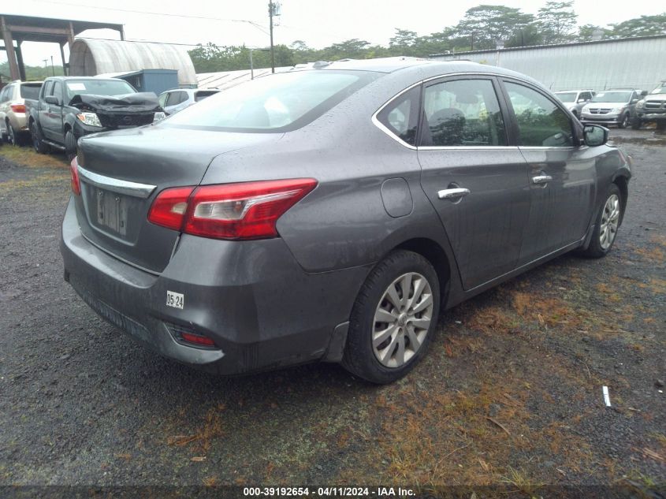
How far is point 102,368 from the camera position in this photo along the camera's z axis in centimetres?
287

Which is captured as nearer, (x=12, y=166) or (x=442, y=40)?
(x=12, y=166)

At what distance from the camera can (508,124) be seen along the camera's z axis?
3.39 metres

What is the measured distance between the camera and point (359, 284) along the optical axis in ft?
7.84

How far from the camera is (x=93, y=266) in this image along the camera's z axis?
2.49 metres

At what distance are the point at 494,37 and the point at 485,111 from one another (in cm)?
7760

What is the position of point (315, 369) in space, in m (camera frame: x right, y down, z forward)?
(-0.09, 0.65, 2.89)

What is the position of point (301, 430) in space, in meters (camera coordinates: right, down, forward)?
(-0.14, 0.81, 2.38)

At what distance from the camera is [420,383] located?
9.06 feet

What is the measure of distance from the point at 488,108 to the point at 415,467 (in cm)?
219

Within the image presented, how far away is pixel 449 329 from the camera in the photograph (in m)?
3.38

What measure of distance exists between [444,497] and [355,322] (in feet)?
2.65

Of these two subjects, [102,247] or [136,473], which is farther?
[102,247]

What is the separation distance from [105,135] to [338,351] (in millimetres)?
1660

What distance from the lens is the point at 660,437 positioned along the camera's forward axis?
233 centimetres

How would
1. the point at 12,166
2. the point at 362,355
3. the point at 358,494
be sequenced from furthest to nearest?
the point at 12,166 > the point at 362,355 > the point at 358,494

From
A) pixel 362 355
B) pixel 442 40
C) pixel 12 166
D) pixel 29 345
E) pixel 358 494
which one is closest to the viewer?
pixel 358 494

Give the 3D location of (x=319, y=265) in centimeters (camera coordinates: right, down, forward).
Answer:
(-6, 7, 220)

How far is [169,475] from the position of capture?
2104 mm

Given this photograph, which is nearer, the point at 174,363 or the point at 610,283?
the point at 174,363

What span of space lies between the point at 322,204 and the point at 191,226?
54 centimetres

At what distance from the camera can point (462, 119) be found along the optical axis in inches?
121

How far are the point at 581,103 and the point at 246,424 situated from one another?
82.5 feet
